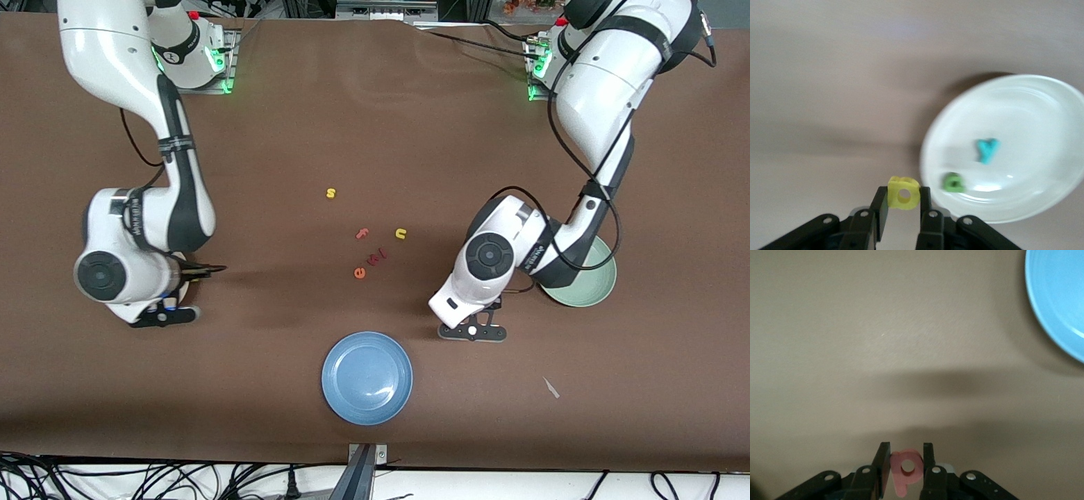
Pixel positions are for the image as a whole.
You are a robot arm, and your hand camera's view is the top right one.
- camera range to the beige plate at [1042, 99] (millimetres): 218
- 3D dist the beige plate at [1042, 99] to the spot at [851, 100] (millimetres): 207
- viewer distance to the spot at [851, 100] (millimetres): 220
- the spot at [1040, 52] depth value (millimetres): 208
